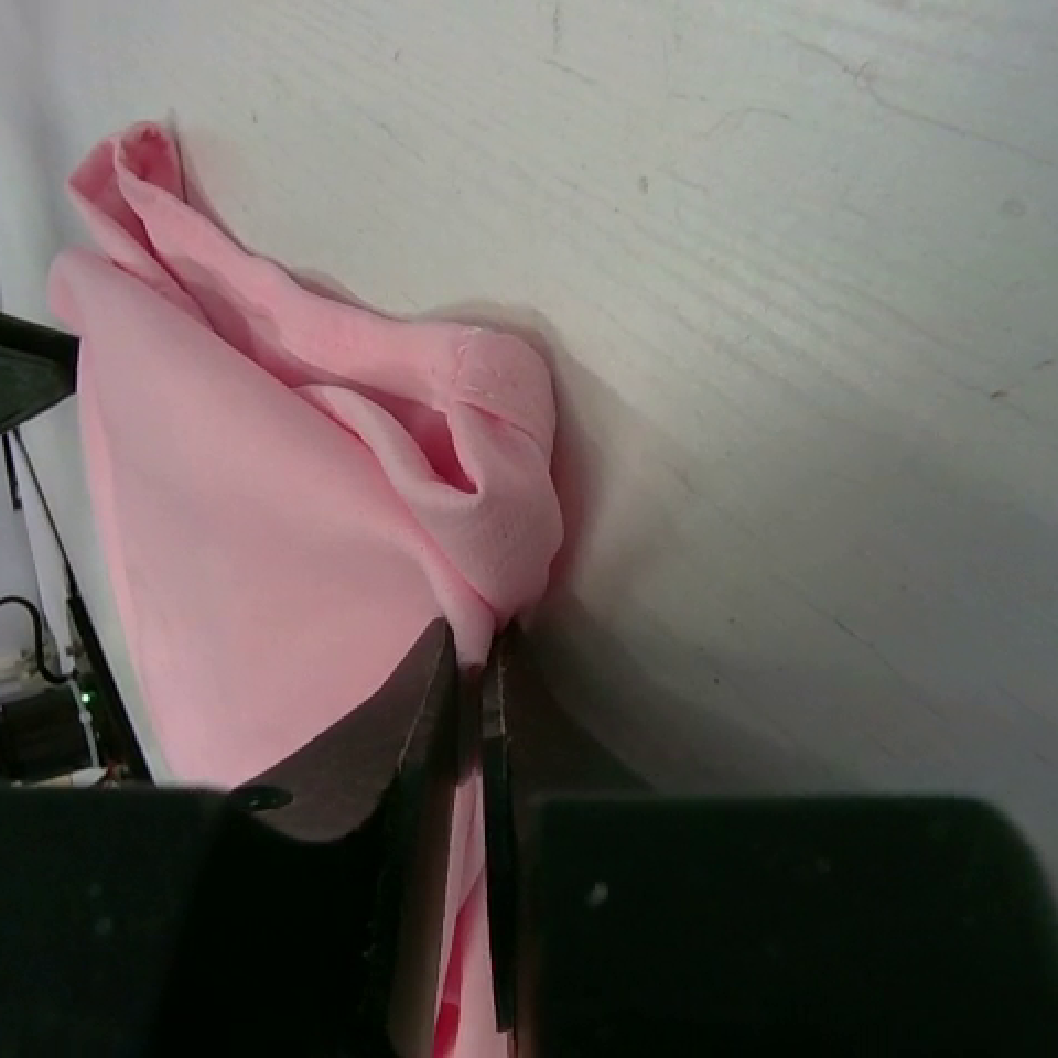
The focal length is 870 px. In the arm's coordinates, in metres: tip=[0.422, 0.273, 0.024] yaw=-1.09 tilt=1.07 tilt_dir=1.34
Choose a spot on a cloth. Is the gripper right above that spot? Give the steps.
Cloth: pixel (494, 472)
Spot straight below the gripper: (502, 631)
Gap right in the image ≈ 0.017 m
Gap up in the image ≈ 0.033 m
Image right, in the arm's axes = (cos(yaw), sin(yaw)) = (cos(-1.09), sin(-1.09)) = (0.462, -0.887)
Image up, in the arm's axes = (-sin(yaw), cos(yaw)) = (0.887, 0.462)
Move = gap right × image right + gap up × image up = 0.017 × (0.462, -0.887) + 0.033 × (0.887, 0.462) = (0.037, 0.000) m
Target = tip + move = (0.422, 0.273) + (0.037, 0.000) = (0.459, 0.273) m
Distance to move = √(0.037² + 0.000²) = 0.037 m
Lined up (within 0.02 m)? 0.037 ≥ 0.02, so no
